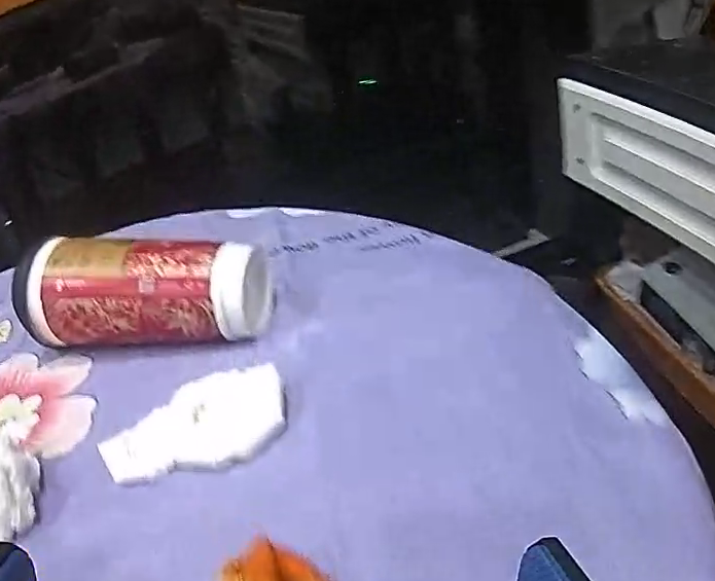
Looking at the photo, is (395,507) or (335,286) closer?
(395,507)

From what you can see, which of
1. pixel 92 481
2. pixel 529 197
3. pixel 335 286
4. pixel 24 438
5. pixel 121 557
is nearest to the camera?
pixel 121 557

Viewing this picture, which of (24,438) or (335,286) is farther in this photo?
(335,286)

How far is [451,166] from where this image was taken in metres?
1.584

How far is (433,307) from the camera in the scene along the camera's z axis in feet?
1.349

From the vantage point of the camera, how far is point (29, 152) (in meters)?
1.436

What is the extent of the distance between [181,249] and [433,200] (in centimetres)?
123.8

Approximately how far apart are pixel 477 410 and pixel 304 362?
0.379ft

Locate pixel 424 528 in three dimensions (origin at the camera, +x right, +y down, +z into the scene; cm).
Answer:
(3.2, 10.7, 27.4)

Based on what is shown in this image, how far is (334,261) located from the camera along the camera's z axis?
48.0 centimetres

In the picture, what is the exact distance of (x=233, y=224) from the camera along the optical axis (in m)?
0.572

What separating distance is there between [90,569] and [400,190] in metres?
1.400

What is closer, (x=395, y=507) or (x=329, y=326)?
(x=395, y=507)

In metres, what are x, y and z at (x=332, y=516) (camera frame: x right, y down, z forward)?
(-0.010, 0.107, 0.288)

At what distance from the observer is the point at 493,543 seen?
0.261 metres

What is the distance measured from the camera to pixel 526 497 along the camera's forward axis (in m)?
0.279

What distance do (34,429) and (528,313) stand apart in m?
0.334

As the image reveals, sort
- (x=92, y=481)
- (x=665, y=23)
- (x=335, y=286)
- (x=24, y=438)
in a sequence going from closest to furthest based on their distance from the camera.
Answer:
1. (x=92, y=481)
2. (x=24, y=438)
3. (x=335, y=286)
4. (x=665, y=23)

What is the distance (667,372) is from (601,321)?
0.162 metres

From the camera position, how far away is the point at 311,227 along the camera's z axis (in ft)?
1.762

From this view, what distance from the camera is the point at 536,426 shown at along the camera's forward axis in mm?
314

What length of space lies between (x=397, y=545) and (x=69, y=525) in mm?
181

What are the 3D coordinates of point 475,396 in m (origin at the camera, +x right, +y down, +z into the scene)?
(0.065, 0.056, 0.339)
